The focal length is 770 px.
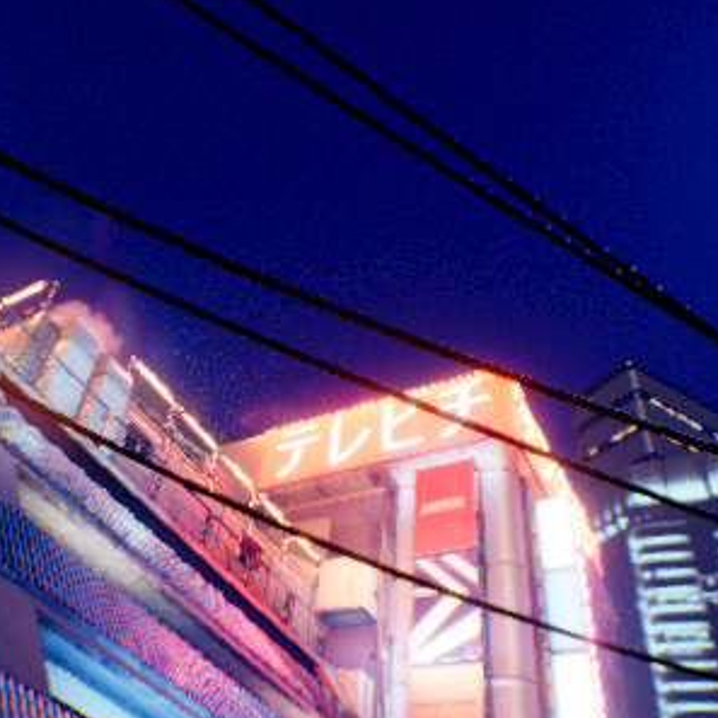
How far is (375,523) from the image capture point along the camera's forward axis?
34.6m

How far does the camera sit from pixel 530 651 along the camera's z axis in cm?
2851

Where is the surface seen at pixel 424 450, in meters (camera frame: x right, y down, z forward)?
(2.71, 4.27, 36.15)

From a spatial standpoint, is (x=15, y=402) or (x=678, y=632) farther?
(x=678, y=632)

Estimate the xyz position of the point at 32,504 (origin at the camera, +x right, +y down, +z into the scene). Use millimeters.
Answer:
(-6422, 2845, 14175)

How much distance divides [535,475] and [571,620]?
8.21 meters

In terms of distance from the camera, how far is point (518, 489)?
33.8m

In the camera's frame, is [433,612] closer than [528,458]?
Yes

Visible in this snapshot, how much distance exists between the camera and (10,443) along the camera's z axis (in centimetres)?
1319

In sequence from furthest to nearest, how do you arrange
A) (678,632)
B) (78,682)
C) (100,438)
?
1. (678,632)
2. (78,682)
3. (100,438)

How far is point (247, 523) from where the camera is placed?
25200 millimetres

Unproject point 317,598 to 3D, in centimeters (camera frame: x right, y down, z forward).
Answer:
(-172, 932, 2962)

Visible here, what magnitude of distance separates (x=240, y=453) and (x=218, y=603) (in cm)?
2368

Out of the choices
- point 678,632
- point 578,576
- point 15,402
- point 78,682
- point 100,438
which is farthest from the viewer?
point 678,632

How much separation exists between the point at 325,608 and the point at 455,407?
12058 millimetres

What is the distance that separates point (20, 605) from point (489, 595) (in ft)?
75.7

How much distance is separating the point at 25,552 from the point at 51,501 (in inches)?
125

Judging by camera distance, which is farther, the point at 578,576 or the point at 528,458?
the point at 528,458

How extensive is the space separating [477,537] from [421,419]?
7380mm

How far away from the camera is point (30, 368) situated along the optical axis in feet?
59.2

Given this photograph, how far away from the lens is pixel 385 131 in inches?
154

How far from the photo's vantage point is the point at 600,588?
138ft

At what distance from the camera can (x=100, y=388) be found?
1952 cm
